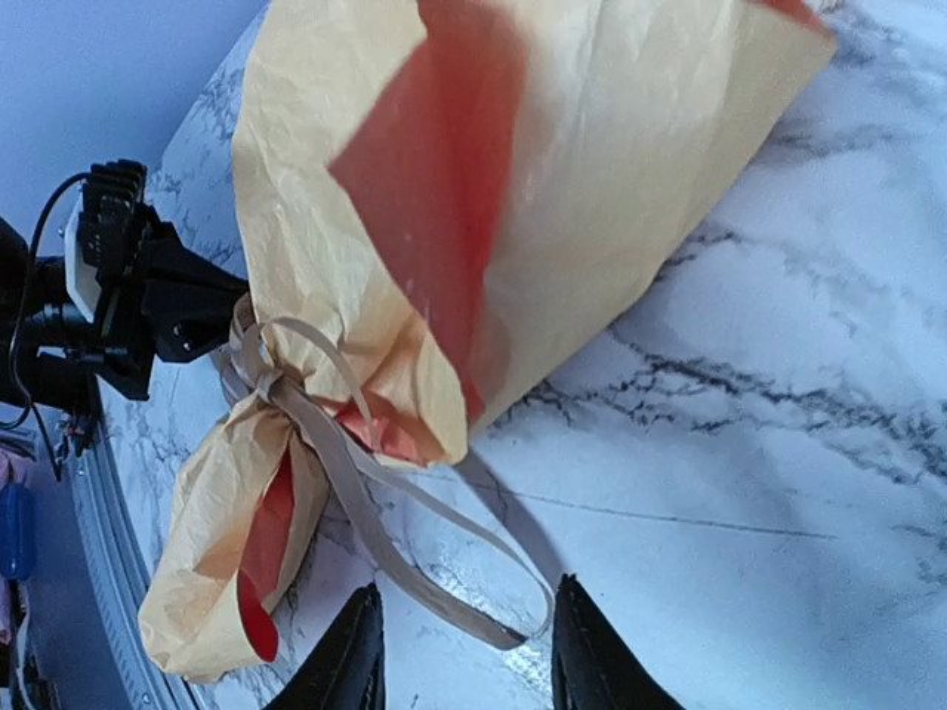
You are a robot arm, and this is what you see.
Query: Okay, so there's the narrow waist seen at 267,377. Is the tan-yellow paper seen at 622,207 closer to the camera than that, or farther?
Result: Closer.
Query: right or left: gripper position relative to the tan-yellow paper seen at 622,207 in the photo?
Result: Left.
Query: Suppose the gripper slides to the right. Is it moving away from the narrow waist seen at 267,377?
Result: Yep.
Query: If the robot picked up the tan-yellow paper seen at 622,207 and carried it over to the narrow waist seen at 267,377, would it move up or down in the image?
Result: Down.
